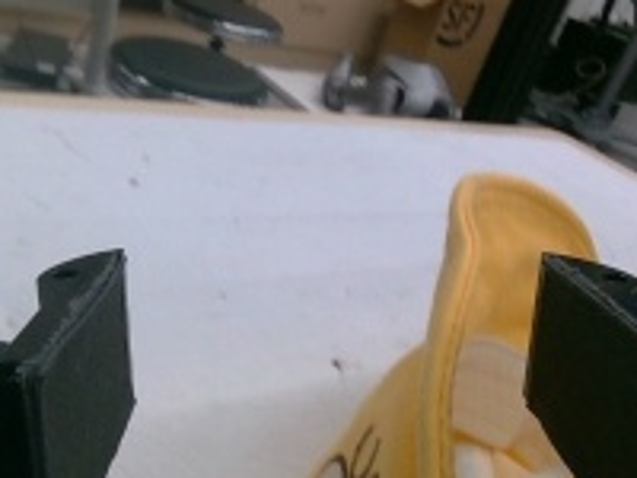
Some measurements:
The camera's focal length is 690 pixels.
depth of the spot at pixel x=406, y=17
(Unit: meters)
3.216 meters.
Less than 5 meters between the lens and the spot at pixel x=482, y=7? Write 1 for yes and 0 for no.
1
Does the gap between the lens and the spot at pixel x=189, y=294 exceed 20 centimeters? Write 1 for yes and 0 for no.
1
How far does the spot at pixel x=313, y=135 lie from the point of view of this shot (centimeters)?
51.2 centimeters.
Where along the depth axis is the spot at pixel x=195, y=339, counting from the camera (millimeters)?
263 millimeters.
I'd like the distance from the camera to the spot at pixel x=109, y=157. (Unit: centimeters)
37.5 centimeters.
